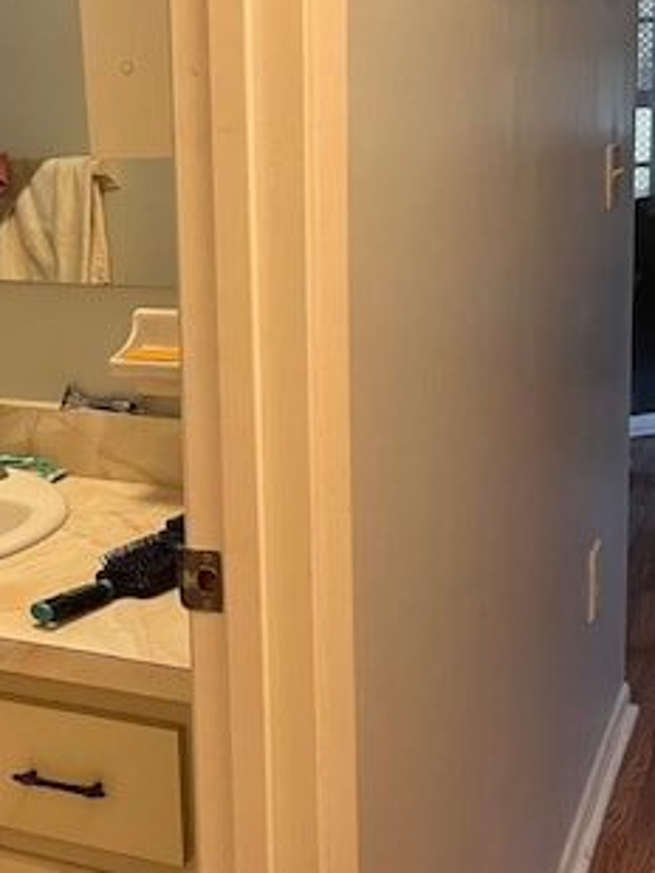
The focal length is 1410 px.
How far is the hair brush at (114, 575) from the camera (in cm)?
146.9
